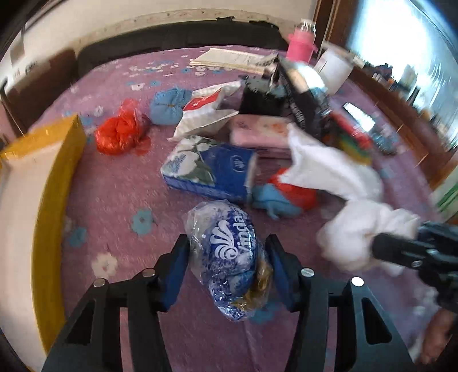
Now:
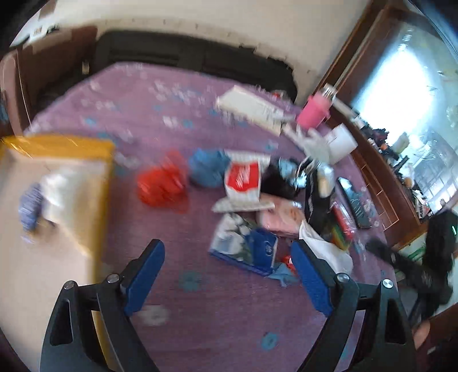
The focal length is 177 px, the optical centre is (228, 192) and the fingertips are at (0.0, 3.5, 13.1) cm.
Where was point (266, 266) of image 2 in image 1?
[237, 184]
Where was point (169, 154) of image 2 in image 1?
[123, 103]
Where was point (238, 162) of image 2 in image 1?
[204, 95]
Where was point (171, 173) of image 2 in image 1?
[124, 117]
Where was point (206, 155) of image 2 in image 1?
[162, 94]
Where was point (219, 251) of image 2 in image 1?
[169, 174]
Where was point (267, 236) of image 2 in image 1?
[238, 151]
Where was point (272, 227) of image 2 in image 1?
[247, 142]
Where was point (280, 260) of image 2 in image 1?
[265, 182]
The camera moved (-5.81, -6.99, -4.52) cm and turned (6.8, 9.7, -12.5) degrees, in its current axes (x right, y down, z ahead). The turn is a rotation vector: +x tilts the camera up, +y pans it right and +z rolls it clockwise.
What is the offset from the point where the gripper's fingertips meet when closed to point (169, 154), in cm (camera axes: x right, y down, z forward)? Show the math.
In image 1: (123, 103)
Lens distortion: too large to triangulate
Depth ≈ 19.9 cm
Right of the camera ≈ -7.0 cm
Down from the camera ≈ -4.5 cm
Offset = (right, down, depth) - fingertips = (-7.0, -4.5, 19.9) - (0.0, 3.5, 13.1) = (-7.0, -8.0, 6.8) cm
Would the fingertips close on that exact spot? no
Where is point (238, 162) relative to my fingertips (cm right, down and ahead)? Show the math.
In image 1: (204, 95)
Lens distortion: too large to triangulate
Depth ≈ 25.8 cm
Right of the camera = (x - centre x) * depth / focal length = (238 - 228) * 25.8 / 177 = 1.5 cm
Down from the camera = (y - centre y) * depth / focal length = (162 - 192) * 25.8 / 177 = -4.4 cm
Offset = (right, down, depth) - fingertips = (1.5, -4.4, 25.8) - (0.0, 3.5, 13.1) = (1.5, -7.9, 12.7) cm
Would the fingertips close on that exact spot? no
